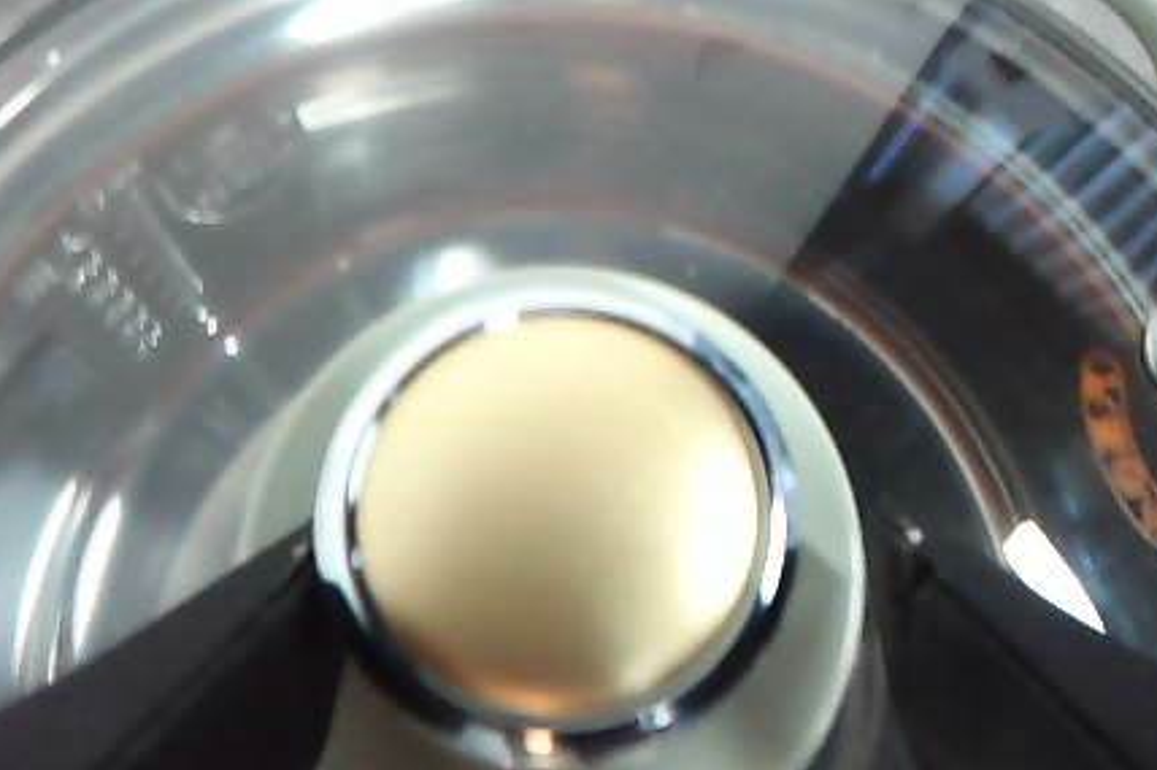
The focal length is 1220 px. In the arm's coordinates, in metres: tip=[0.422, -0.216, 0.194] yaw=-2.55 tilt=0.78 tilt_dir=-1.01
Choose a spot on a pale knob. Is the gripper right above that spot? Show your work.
Pale knob: pixel (558, 514)
Spot straight below the gripper: (611, 546)
Error right in the picture ~ -0.006 m
Error up in the picture ~ -0.001 m
Picture right, in the arm's axes = (cos(yaw), sin(yaw)) = (cos(-2.55), sin(-2.55)) = (-0.830, -0.558)
Picture up, in the arm's axes = (-sin(yaw), cos(yaw)) = (0.558, -0.830)
Move = error right * picture right + error up * picture up = -0.006 * (-0.830, -0.558) + (-0.001) * (0.558, -0.830) = (0.004, 0.004) m
New position = tip + move = (0.422, -0.216) + (0.004, 0.004) = (0.426, -0.212) m
Length of the move = sqrt(0.004**2 + 0.004**2) = 0.006 m
Lined up (within 0.02 m)? 0.006 < 0.02, so yes
